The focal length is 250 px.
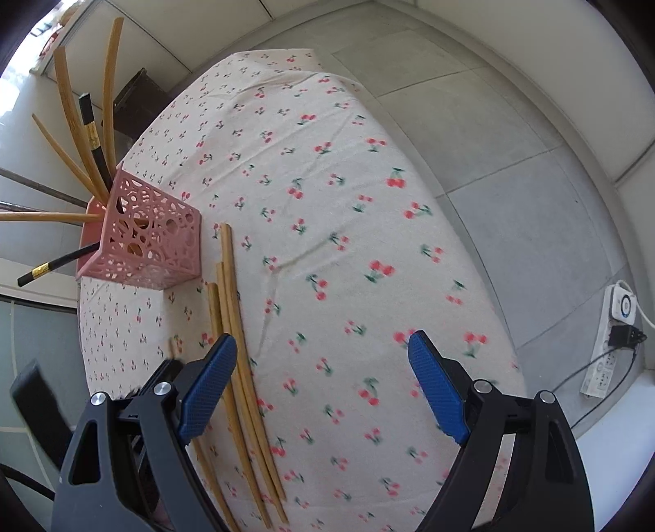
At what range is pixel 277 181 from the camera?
199 mm

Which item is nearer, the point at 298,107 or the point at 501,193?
the point at 298,107

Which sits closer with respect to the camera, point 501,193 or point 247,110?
point 247,110

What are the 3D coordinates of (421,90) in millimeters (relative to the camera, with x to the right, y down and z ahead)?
(233, -425, 450)

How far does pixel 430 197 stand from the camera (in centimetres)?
15.7

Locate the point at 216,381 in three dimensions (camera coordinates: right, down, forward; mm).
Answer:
(-43, 44, 88)

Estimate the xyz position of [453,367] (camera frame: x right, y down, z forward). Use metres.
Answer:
(0.049, 0.037, 0.081)

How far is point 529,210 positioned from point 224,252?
49.2 cm

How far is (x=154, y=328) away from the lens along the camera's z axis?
225 mm

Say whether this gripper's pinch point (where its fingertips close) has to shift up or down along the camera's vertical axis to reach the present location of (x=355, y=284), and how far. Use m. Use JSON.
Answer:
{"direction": "up", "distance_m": 0.027}

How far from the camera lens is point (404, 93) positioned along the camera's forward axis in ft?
1.522

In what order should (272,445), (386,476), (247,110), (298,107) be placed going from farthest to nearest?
(247,110)
(298,107)
(272,445)
(386,476)

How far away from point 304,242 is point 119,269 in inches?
5.85

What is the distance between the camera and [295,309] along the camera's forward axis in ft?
0.566

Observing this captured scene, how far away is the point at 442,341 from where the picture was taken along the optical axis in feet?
0.444

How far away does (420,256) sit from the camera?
0.489ft

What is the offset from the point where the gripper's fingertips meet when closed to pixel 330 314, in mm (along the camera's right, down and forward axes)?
(4, -8, 34)

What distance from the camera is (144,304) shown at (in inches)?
9.41

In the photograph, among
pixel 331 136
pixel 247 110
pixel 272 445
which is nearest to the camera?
pixel 272 445

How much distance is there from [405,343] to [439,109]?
531mm

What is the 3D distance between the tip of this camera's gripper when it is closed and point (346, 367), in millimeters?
38

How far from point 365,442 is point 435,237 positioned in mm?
143

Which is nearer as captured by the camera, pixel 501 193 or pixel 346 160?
pixel 346 160

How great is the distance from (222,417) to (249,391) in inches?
1.89

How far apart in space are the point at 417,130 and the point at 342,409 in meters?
0.513

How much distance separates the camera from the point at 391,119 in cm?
46.3

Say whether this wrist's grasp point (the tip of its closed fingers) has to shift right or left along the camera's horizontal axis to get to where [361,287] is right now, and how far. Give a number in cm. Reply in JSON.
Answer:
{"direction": "right", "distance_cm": 2.3}
